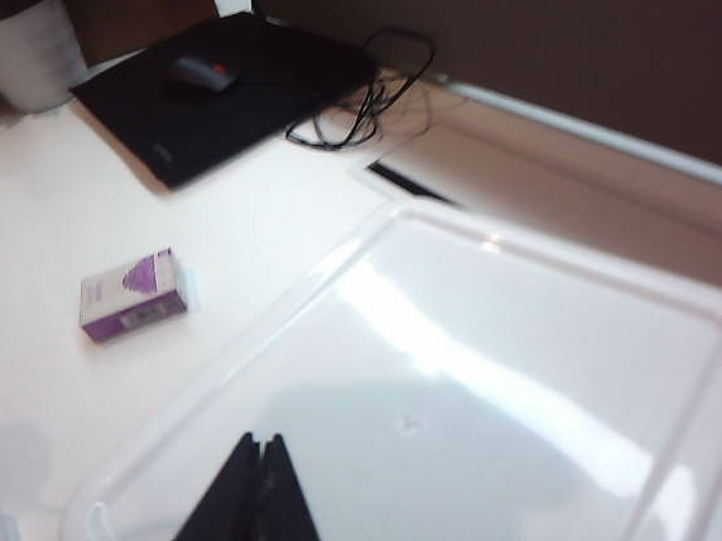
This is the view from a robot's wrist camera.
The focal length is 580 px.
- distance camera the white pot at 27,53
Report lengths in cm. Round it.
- Approx. 80 cm
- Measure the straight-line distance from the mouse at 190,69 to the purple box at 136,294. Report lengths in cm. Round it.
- Approx. 36 cm
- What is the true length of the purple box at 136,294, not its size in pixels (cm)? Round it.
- Approx. 8 cm
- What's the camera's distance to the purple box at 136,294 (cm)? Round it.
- Approx. 44 cm
